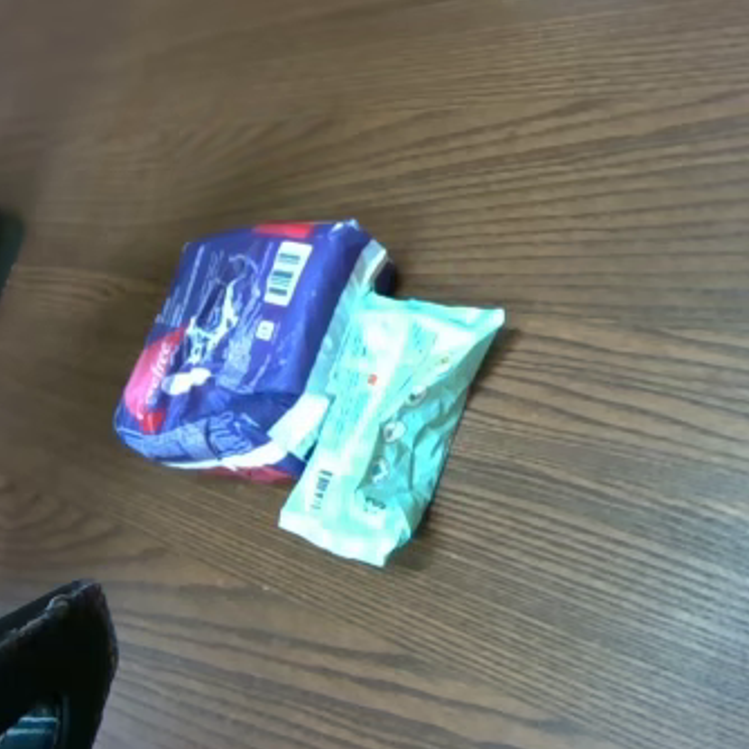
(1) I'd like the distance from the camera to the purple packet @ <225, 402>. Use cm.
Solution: 34.5
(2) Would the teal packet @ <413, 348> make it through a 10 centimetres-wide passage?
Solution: yes
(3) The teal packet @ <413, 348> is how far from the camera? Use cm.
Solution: 33.4
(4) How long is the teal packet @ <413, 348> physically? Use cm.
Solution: 11.9
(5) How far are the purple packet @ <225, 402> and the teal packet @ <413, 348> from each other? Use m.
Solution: 0.094
